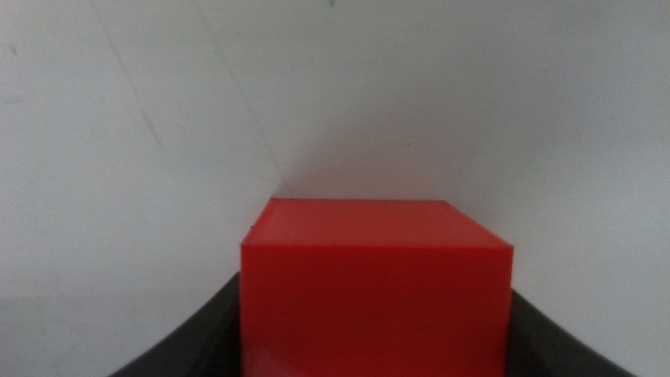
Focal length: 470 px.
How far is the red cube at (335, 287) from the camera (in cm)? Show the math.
Physical size: about 5.3 cm
Edge pixels: (241, 287), (510, 287)
Size in the image = 510 - 241 = 269 px
Depth = focal length * physical size / size in the image = 470 * 5.3 / 269 = 9.3 cm
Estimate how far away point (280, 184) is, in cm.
13.4
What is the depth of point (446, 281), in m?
0.091
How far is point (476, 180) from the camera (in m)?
0.139
